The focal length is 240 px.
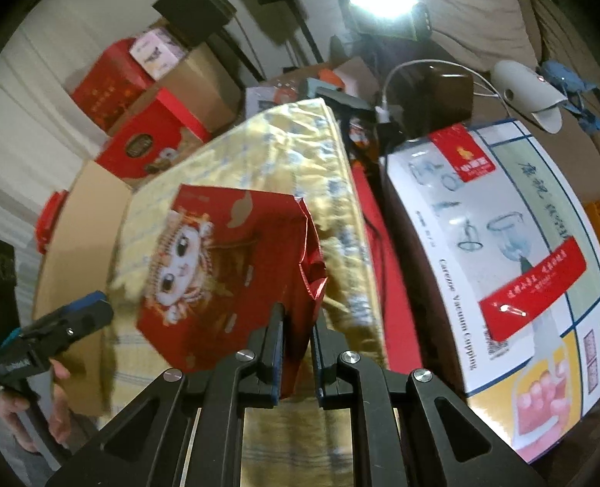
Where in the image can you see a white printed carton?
(506, 240)

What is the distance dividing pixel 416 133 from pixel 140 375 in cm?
50.7

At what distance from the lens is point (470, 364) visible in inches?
5.91

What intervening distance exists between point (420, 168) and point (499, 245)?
0.424ft

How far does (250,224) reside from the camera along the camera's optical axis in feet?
0.514

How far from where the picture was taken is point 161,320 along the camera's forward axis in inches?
6.61

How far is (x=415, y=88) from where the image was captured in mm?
261

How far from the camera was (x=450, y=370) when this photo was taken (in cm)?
17.4

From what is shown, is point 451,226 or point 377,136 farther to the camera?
point 377,136

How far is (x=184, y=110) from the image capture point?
0.544 metres

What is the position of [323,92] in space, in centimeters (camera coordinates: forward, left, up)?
(43.5, -5.3, 32.6)

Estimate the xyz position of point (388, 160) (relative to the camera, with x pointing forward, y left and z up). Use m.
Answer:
(0.267, -0.110, 0.103)

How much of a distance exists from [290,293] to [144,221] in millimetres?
273

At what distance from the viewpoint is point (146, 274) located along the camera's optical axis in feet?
0.759

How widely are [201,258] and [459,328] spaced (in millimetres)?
229

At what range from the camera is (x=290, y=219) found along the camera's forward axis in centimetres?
14.4

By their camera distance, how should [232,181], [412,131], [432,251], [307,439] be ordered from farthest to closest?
1. [412,131]
2. [232,181]
3. [432,251]
4. [307,439]

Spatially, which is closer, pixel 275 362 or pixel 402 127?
pixel 275 362
